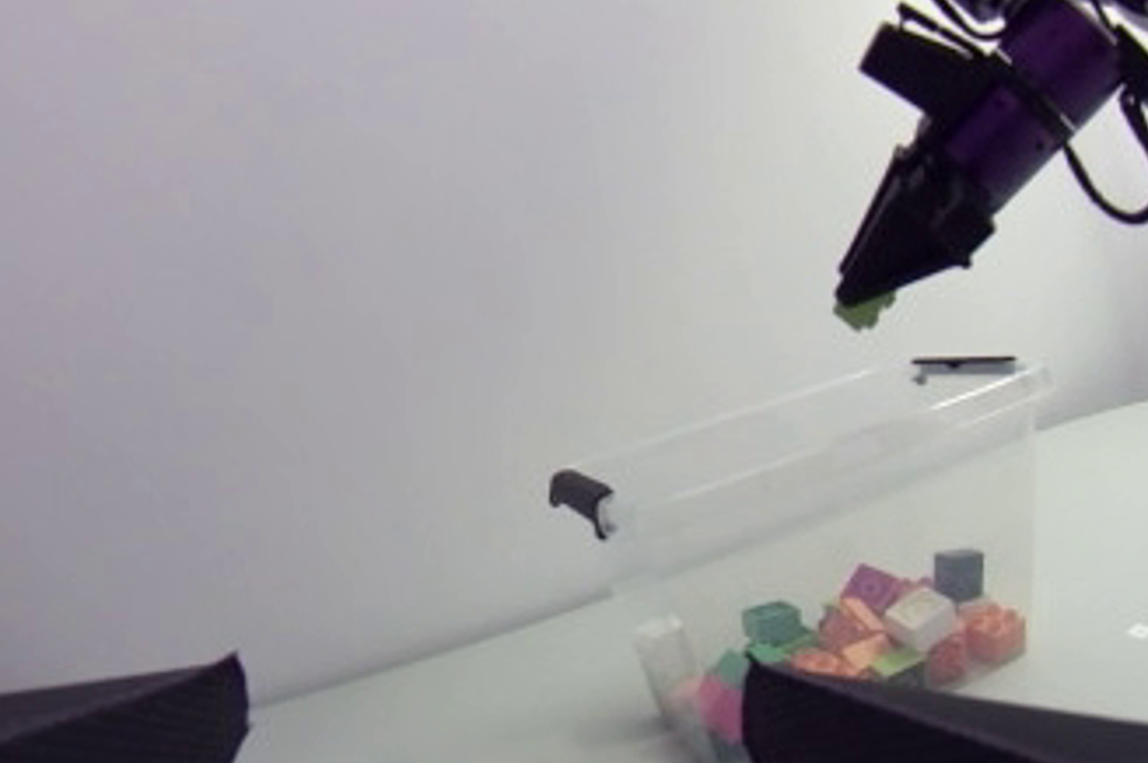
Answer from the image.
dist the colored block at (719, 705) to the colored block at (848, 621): 8.0 cm
